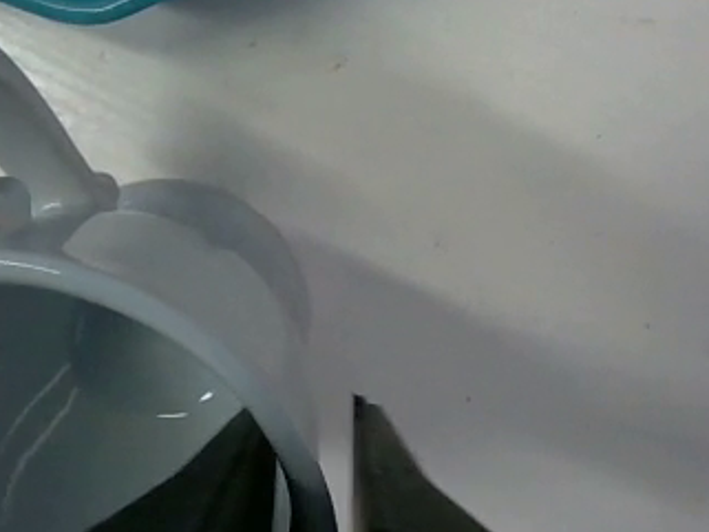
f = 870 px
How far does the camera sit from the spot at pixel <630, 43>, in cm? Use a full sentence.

The picture puts the spot at pixel <630, 43> at a depth of 18.4 cm.

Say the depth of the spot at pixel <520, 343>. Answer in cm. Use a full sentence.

Seen from the camera, the spot at pixel <520, 343> lies at a depth of 20.6 cm.

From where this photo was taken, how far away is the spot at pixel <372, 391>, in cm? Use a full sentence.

The picture puts the spot at pixel <372, 391> at a depth of 21.2 cm.

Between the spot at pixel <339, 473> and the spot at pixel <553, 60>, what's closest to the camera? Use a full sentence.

Between the spot at pixel <339, 473> and the spot at pixel <553, 60>, the one closer to the camera is the spot at pixel <553, 60>.

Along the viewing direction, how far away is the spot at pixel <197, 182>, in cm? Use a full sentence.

The distance from the camera to the spot at pixel <197, 182> is 19.8 cm.

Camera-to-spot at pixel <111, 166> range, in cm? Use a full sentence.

The estimated depth of the spot at pixel <111, 166> from the camera is 19.8 cm.

